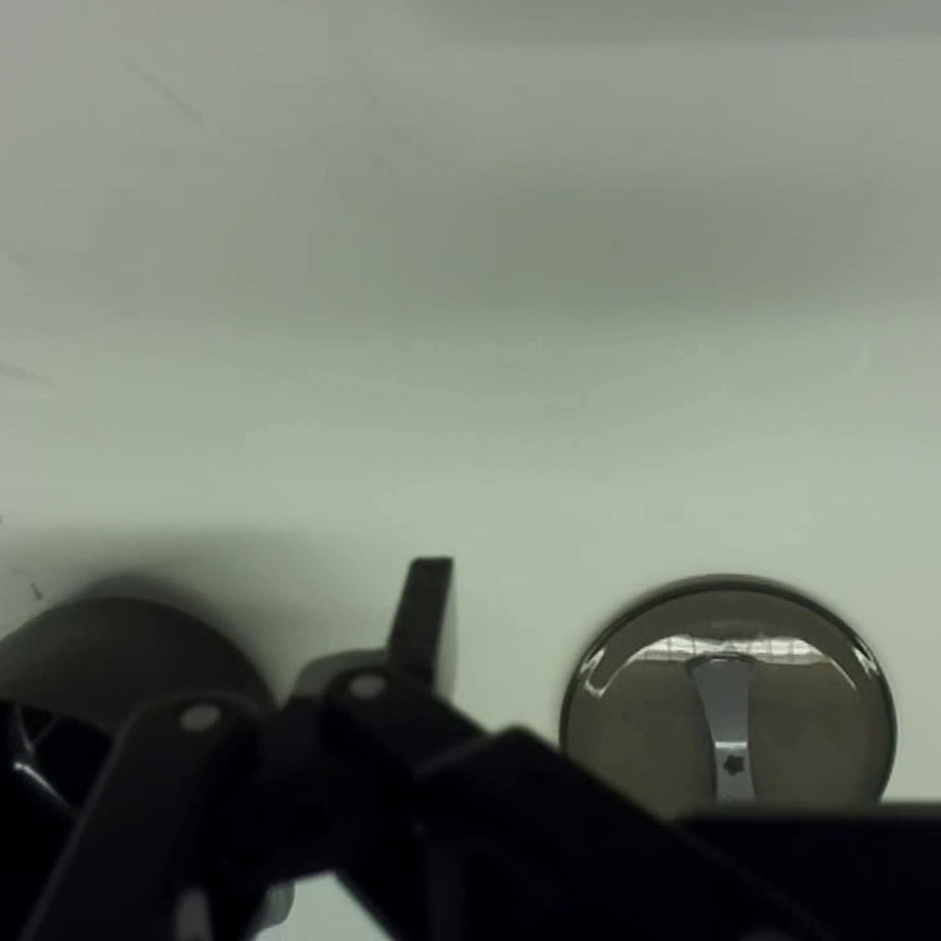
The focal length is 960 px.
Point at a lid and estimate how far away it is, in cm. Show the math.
Pixel: (650, 727)
Opposite edges: (562, 701), (889, 687)
Size in the image = √((889 - 562)² + (701 - 687)²) = 327 px
Physical size ≈ 11.1 cm
Distance = focal length · physical size / size in the image = 960 · 11.1 / 327 = 32.6 cm
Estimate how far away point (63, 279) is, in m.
0.31
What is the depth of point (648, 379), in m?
0.31
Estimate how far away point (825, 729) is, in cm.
32.7
